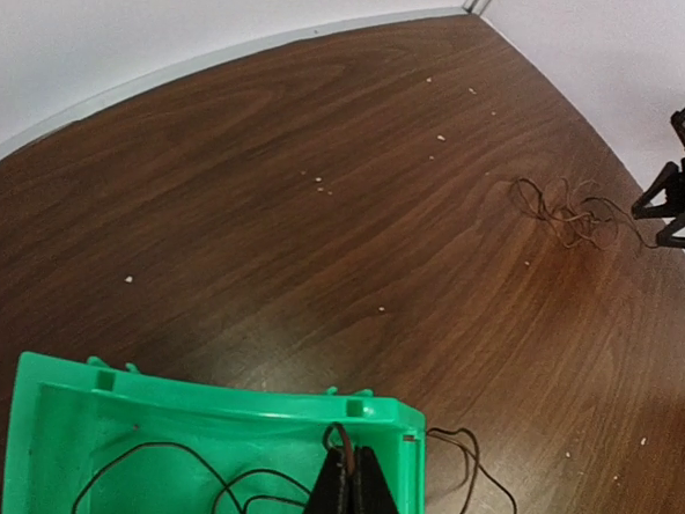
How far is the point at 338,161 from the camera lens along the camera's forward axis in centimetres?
28.6

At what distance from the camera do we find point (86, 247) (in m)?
0.20

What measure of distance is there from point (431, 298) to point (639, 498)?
0.30 metres

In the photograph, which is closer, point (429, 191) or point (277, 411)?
point (277, 411)

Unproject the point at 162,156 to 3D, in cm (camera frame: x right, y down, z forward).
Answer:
(-12.2, -6.8, 24.0)

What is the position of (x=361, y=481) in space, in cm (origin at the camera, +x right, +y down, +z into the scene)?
(0.4, 4.7, 7.3)

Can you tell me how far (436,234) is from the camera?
0.939ft

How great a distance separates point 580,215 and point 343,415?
36.6 cm

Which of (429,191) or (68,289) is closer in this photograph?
(68,289)

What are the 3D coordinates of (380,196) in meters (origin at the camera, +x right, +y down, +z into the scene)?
(0.028, -0.045, 0.284)

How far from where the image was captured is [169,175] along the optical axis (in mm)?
236

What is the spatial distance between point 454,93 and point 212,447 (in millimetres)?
390

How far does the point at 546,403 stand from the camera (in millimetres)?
255

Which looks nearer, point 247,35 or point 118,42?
point 118,42

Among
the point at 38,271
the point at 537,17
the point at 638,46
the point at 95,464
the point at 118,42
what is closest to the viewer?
the point at 95,464

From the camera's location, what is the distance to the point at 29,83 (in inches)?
7.73

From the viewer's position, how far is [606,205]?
405 mm

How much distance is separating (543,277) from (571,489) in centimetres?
18.0

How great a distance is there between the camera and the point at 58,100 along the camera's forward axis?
0.745ft

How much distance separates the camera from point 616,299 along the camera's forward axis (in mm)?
336

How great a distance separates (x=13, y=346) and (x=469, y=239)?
0.32 metres

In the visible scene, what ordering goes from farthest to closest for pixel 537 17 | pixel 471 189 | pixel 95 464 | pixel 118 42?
pixel 537 17 > pixel 471 189 > pixel 118 42 > pixel 95 464

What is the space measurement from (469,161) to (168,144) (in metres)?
0.25
